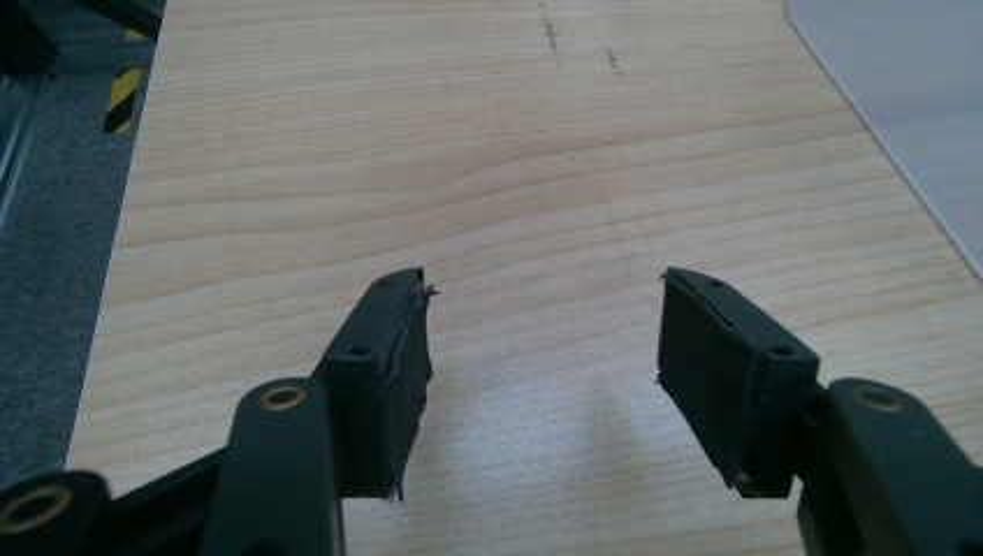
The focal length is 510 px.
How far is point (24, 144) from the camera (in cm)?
85.8
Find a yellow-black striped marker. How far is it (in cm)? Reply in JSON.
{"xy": [124, 98], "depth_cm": 89.6}
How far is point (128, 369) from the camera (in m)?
0.13
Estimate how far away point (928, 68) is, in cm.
19.1
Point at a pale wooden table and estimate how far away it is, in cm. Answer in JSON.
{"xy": [488, 151], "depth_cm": 16.7}
